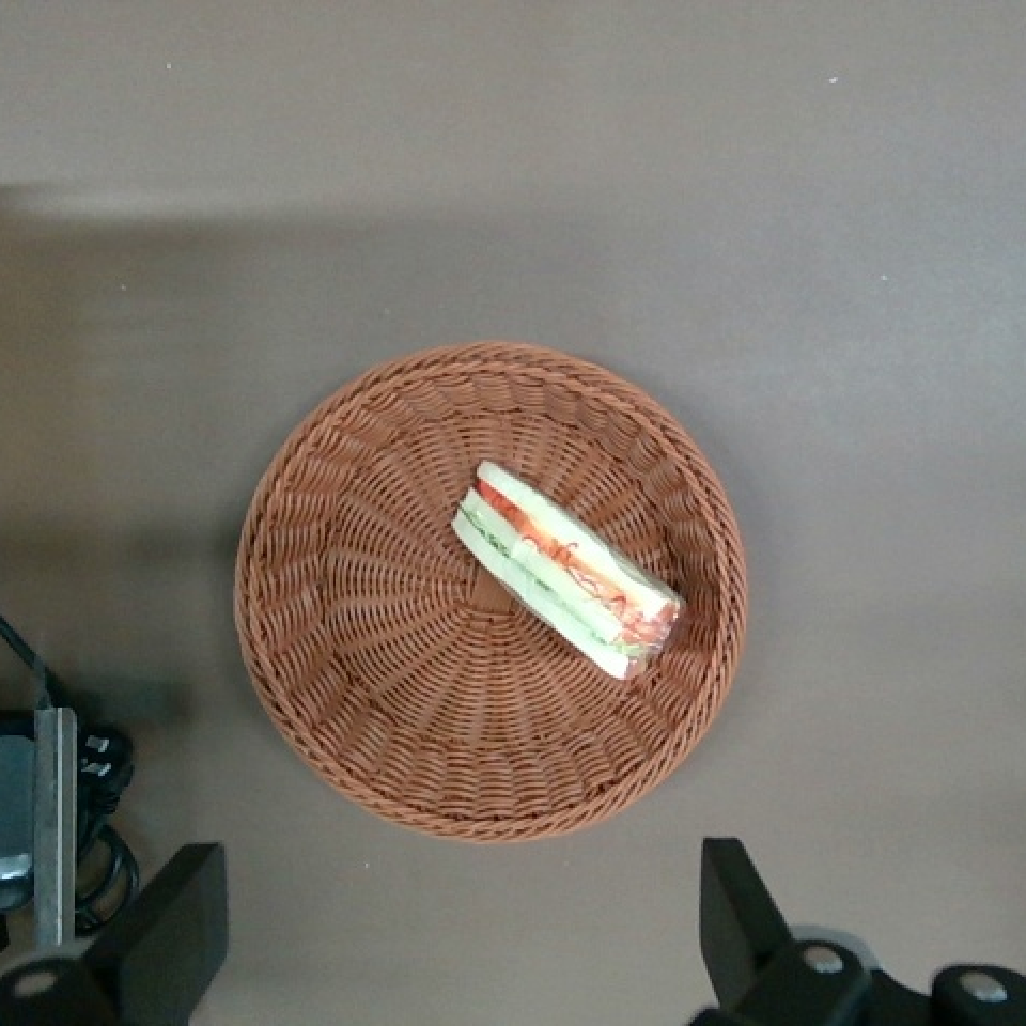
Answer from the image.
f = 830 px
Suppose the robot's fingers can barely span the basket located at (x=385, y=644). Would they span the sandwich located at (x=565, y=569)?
yes

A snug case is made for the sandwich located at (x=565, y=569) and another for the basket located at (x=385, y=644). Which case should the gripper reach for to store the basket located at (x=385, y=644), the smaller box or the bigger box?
the bigger box

